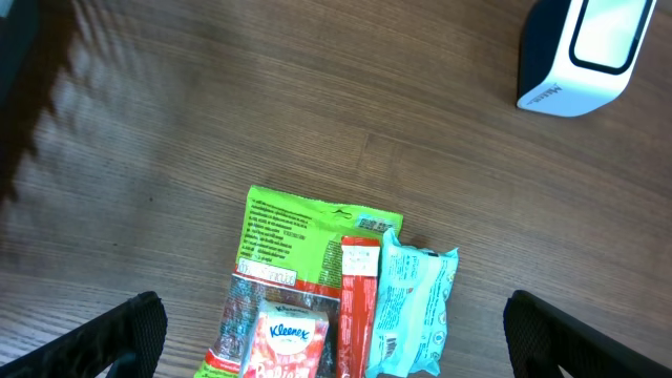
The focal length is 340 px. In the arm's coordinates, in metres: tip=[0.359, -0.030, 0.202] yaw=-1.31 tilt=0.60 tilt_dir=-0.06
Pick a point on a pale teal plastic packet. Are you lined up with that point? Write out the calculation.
Pale teal plastic packet: at (418, 271)
Spot straight below the gripper: (285, 255)
Offset right in the picture ≈ 0.111 m
Offset up in the picture ≈ -0.013 m
Picture right, in the arm's axes = (cos(yaw), sin(yaw)) = (cos(-1.31), sin(-1.31)) = (0.258, -0.966)
Picture up, in the arm's axes = (-sin(yaw), cos(yaw)) = (0.966, 0.258)
Move = offset right × picture right + offset up × picture up = 0.111 × (0.258, -0.966) + (-0.013) × (0.966, 0.258) = (0.016, -0.111) m
Goal = tip + move = (0.359, -0.030) + (0.016, -0.111) = (0.375, -0.141) m
Distance to move = √(0.016² + (-0.111)²) = 0.112 m
Lined up (within 0.02 m)? 0.112 ≥ 0.02, so no
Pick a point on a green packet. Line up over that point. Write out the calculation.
Green packet: at (295, 226)
Spot straight below the gripper: (285, 255)
Offset right in the picture ≈ 0.007 m
Offset up in the picture ≈ 0.024 m
Picture right, in the arm's axes = (cos(yaw), sin(yaw)) = (cos(-1.31), sin(-1.31)) = (0.258, -0.966)
Picture up, in the arm's axes = (-sin(yaw), cos(yaw)) = (0.966, 0.258)
Move = offset right × picture right + offset up × picture up = 0.007 × (0.258, -0.966) + 0.024 × (0.966, 0.258) = (0.025, -0.001) m
Goal = tip + move = (0.359, -0.030) + (0.025, -0.001) = (0.384, -0.031) m
Distance to move = √(0.025² + (-0.001)²) = 0.025 m
Lined up to begin with (within 0.02 m)? 0.025 ≥ 0.02, so no
